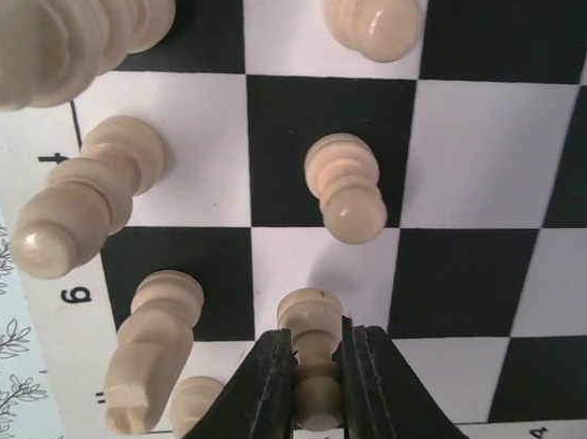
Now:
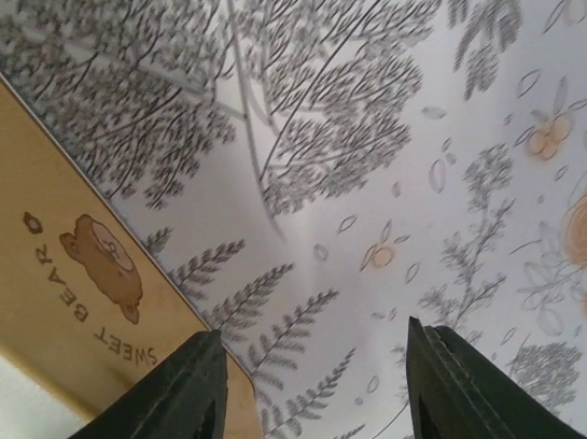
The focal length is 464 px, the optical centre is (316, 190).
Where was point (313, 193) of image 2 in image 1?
out of view
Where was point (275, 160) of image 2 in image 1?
out of view
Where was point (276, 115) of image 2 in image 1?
out of view
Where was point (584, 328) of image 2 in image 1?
out of view
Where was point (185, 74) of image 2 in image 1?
out of view
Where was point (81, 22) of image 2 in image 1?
out of view
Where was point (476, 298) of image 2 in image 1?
out of view
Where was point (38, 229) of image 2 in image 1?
out of view
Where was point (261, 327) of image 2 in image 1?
out of view
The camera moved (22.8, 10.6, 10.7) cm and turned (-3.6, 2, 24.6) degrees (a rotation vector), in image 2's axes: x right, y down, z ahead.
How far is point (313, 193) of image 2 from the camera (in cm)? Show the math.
Match in image 1: out of view, so can't triangulate
Estimated depth ≈ 13.4 cm
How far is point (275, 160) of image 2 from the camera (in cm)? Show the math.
Match in image 1: out of view, so can't triangulate
Estimated depth ≈ 12.6 cm
